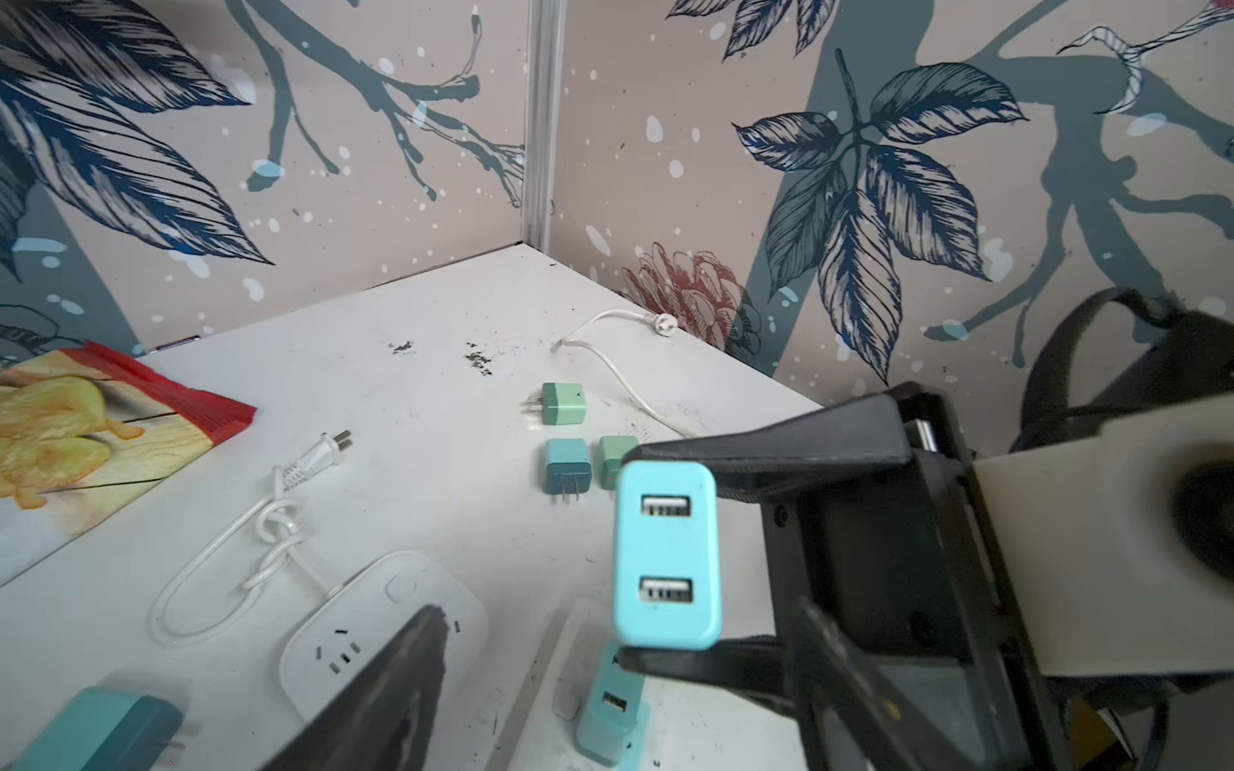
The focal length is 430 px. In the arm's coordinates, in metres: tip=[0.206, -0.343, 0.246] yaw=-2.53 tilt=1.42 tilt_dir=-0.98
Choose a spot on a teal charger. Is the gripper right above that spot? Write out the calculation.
Teal charger: pixel (609, 717)
Spot straight below the gripper: (609, 629)
Error right in the image: about 0.026 m
Error up in the image: about 0.038 m (as if seen from straight overhead; perspective puts the point's pixel below the landing spot)
Image right, in the arm's axes = (cos(yaw), sin(yaw)) = (cos(-2.53), sin(-2.53)) = (-0.819, -0.574)
Image up, in the arm's axes = (-sin(yaw), cos(yaw)) = (0.574, -0.819)
Move = error right * image right + error up * image up = 0.026 * (-0.819, -0.574) + 0.038 * (0.574, -0.819) = (0.001, -0.046) m
Goal = tip + move = (0.206, -0.343) + (0.001, -0.046) = (0.207, -0.389) m
Length of the move = sqrt(0.001^2 + (-0.046)^2) = 0.046 m
Lined up (within 0.02 m)? 0.046 >= 0.02, so no
